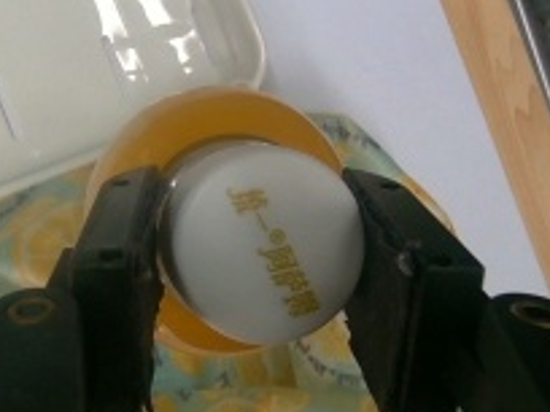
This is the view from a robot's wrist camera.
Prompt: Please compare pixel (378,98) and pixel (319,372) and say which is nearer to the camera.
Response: pixel (319,372)

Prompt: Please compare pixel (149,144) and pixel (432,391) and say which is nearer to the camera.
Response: pixel (432,391)

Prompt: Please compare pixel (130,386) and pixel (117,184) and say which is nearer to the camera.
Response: pixel (130,386)

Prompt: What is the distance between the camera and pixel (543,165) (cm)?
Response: 46.7 cm

